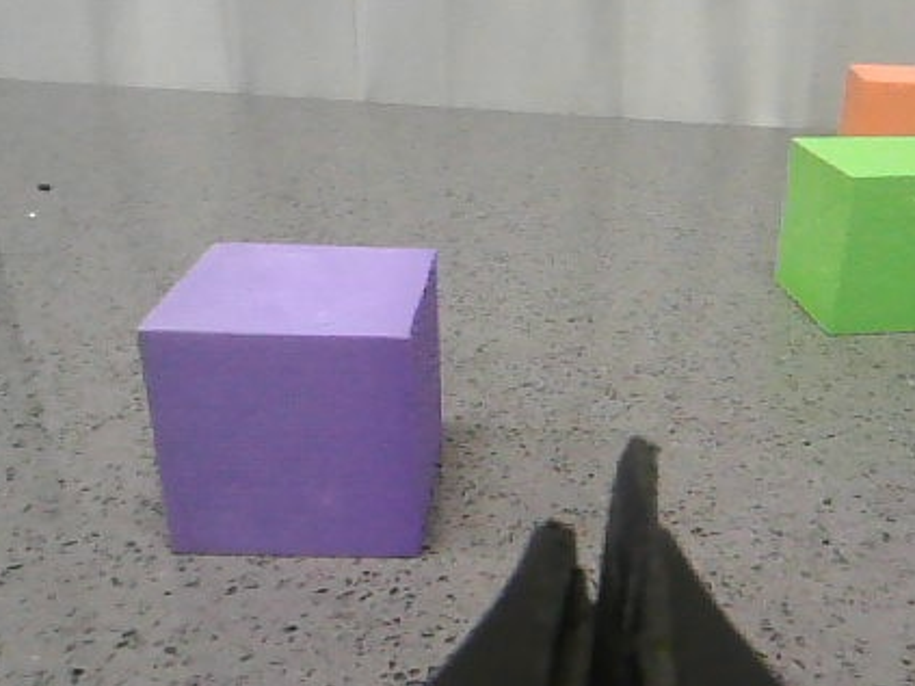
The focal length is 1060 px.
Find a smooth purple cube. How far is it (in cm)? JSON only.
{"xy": [299, 399], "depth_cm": 24.2}
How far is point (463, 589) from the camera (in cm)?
25.1
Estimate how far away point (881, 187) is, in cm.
38.1
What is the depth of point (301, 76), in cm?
74.5
